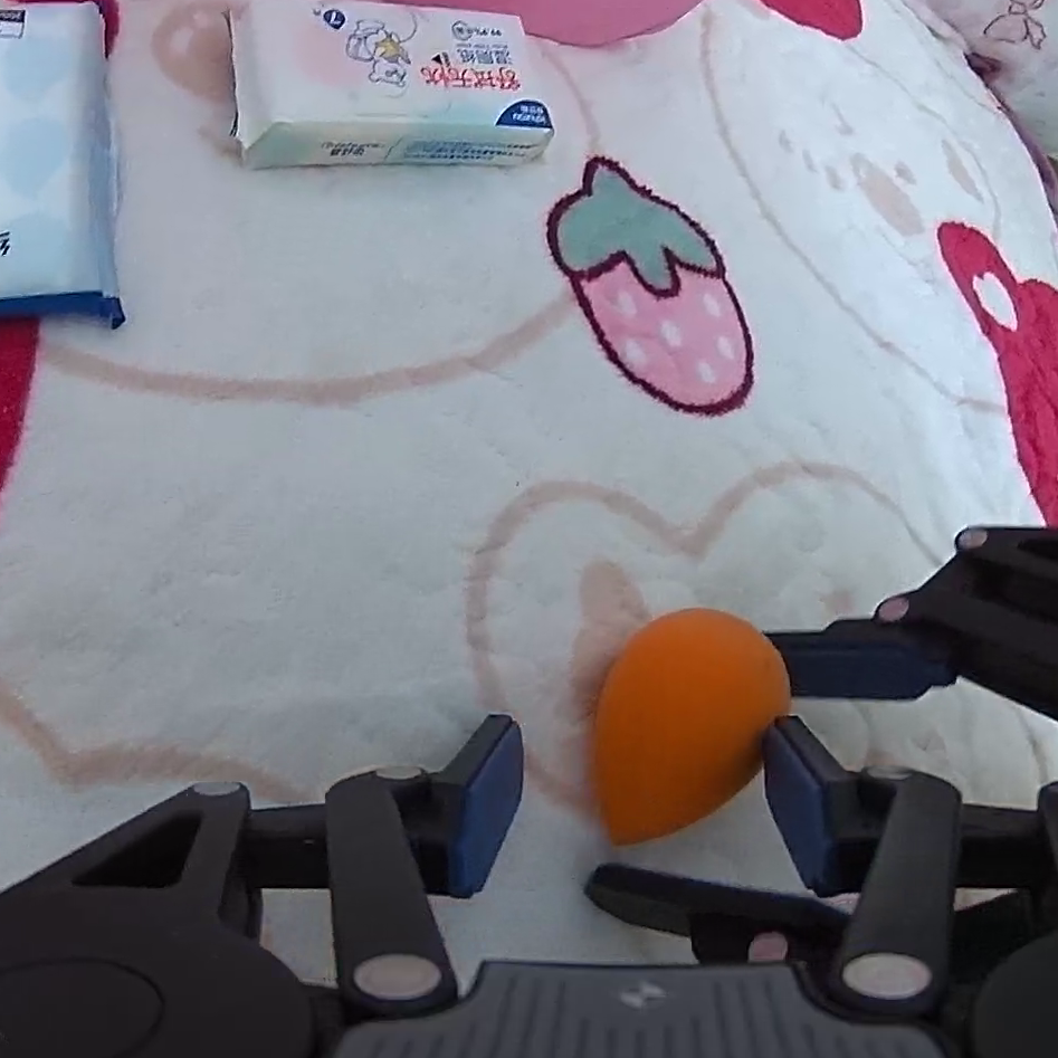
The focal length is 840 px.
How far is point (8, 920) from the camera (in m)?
0.056
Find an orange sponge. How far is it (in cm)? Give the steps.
Location: (687, 701)
Edge pixels: (622, 842), (735, 616)
Size in pixels = √((735 - 622)² + (842 - 616)²) = 253 px
Real size ≈ 5.3 cm
Distance from the camera = focal length × real size / size in pixels = 840 × 5.3 / 253 = 17.6 cm
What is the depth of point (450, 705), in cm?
16.1
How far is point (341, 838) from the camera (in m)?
0.083
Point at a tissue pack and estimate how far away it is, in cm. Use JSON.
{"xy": [340, 80], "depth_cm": 16.1}
